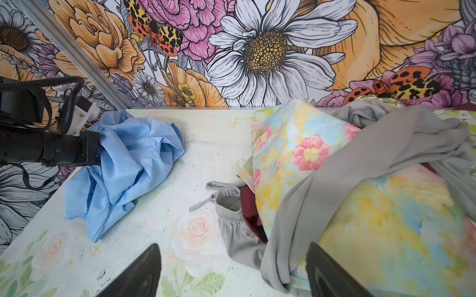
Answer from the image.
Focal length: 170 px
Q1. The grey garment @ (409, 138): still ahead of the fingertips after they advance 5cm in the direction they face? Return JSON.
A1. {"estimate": true}

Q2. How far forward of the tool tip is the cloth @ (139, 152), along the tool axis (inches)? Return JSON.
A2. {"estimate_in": 12.4}

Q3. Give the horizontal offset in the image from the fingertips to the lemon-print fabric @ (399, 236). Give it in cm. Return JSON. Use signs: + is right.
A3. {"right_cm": 12.9}

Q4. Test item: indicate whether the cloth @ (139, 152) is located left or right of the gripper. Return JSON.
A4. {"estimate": "left"}

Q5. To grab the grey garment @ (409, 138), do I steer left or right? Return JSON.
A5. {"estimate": "right"}

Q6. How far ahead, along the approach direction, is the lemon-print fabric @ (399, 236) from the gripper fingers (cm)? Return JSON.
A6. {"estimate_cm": 2.5}

